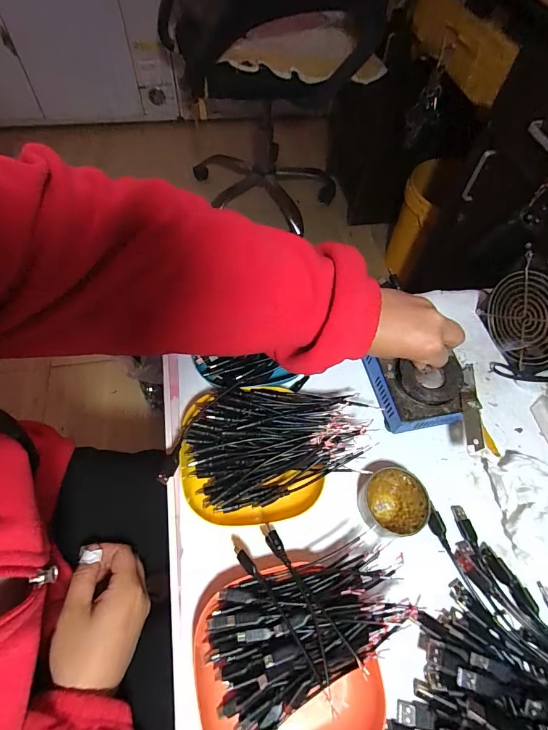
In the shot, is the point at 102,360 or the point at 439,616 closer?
the point at 439,616

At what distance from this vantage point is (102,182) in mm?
279

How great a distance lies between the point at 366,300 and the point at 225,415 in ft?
0.573

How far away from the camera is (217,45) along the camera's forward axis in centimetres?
93.8

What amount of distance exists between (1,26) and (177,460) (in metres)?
1.743

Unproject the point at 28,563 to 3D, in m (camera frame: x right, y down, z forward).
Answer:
(-0.155, 0.125, 0.240)

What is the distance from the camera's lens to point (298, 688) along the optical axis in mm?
296

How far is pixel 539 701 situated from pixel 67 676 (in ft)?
1.191

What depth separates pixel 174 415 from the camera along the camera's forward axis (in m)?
0.427

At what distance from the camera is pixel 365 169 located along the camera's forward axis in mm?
1426

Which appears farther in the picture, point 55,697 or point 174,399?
point 174,399

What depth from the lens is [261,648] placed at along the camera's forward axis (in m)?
0.302

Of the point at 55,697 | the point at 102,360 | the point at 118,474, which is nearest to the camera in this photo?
the point at 55,697

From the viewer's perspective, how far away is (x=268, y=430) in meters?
0.384

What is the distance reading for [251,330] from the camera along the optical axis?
0.327 metres

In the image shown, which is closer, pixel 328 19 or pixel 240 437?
pixel 240 437

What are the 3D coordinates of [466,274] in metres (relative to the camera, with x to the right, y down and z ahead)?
(0.323, -0.152, 0.638)

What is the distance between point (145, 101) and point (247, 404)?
1.680 meters

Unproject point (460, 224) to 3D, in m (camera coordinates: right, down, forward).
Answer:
(0.393, -0.295, 0.799)

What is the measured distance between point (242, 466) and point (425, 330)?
0.700 ft

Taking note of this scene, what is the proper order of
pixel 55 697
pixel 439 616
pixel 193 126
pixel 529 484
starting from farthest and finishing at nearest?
pixel 193 126
pixel 529 484
pixel 439 616
pixel 55 697

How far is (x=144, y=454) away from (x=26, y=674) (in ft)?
0.896

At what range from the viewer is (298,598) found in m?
0.315
